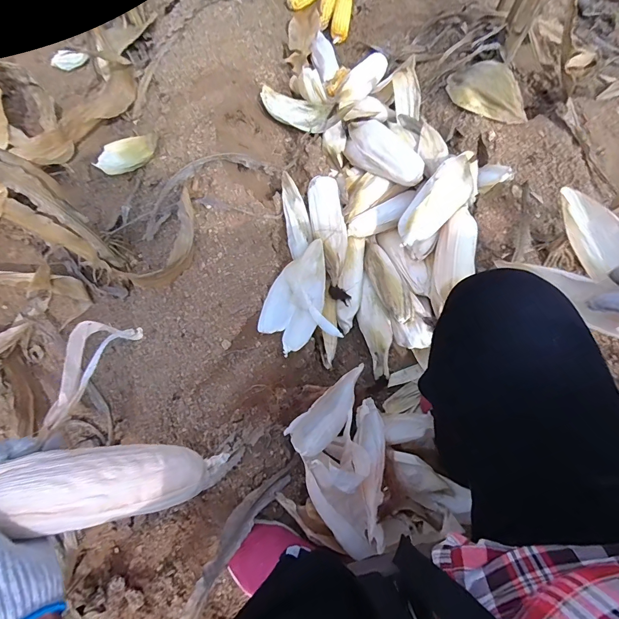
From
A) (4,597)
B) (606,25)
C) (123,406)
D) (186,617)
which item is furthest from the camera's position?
(606,25)

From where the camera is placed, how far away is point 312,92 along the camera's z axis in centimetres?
83.9

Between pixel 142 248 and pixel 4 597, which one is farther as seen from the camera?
pixel 142 248

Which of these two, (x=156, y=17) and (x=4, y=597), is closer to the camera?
(x=4, y=597)

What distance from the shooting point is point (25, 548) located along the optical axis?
0.216 m

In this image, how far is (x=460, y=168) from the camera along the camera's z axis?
27.61 inches

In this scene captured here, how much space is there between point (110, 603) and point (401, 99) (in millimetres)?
1122

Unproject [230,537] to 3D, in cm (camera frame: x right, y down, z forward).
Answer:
(-11.3, 32.6, 50.8)

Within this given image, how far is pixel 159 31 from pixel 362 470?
3.777ft

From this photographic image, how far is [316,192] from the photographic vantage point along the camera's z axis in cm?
74.2

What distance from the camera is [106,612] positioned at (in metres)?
0.573

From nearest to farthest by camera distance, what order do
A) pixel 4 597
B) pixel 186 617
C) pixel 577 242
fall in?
pixel 4 597 → pixel 186 617 → pixel 577 242

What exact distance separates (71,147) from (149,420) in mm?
631

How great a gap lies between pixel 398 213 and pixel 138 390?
64.4 cm

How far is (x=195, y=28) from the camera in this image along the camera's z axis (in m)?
0.856

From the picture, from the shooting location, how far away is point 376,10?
100.0cm

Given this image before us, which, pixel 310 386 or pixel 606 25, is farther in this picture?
pixel 606 25

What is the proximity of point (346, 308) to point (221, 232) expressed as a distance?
292 mm

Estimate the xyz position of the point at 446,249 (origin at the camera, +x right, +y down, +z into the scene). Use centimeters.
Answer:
(26.7, -11.8, 69.5)

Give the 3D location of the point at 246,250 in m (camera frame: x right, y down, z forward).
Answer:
(-0.122, -0.114, 0.689)

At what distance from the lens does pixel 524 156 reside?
77.5cm

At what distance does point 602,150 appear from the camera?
0.815 meters

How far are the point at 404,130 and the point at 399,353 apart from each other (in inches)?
19.54
